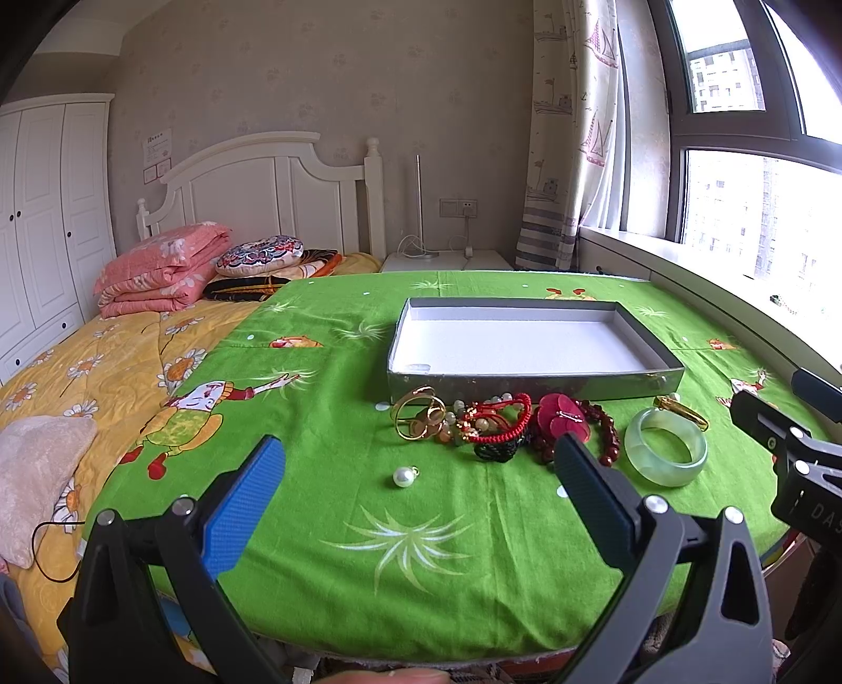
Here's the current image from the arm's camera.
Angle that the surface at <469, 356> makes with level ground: 2°
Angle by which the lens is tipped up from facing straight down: 62°
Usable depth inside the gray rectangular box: 2.9 cm
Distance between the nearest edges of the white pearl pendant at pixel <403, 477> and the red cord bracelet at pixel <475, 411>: 4.3 cm
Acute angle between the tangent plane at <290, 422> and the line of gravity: 90°
